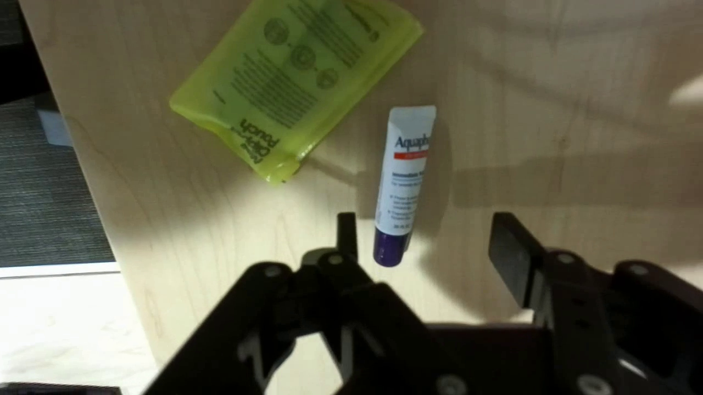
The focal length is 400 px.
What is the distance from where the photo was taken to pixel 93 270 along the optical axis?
0.31 m

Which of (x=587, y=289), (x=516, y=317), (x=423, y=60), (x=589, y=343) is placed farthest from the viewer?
(x=516, y=317)

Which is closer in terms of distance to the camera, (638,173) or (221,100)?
(221,100)

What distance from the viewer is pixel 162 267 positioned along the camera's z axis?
0.729ft

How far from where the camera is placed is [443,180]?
20.9cm

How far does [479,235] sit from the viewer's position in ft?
0.74

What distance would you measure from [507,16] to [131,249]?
0.22 m

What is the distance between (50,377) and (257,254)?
0.28m

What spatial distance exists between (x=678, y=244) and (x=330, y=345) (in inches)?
8.79

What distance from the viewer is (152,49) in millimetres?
175

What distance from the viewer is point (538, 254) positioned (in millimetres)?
132

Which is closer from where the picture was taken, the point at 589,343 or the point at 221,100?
the point at 589,343

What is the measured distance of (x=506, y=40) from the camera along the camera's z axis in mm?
180

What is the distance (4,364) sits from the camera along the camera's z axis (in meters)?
0.34

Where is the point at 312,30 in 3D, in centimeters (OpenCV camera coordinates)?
(-1.6, -6.5, 15.6)

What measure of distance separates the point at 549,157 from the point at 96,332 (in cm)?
36.1

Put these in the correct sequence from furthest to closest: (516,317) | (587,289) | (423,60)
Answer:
(516,317) → (423,60) → (587,289)

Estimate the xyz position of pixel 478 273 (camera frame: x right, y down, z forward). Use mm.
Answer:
(73, 44, 236)

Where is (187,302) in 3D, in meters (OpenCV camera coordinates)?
(-0.096, 0.060, 0.233)

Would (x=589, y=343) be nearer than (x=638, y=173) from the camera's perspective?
Yes

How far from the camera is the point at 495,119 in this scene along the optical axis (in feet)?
0.64

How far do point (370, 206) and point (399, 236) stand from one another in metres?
0.02

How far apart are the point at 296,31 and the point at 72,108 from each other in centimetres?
11.2
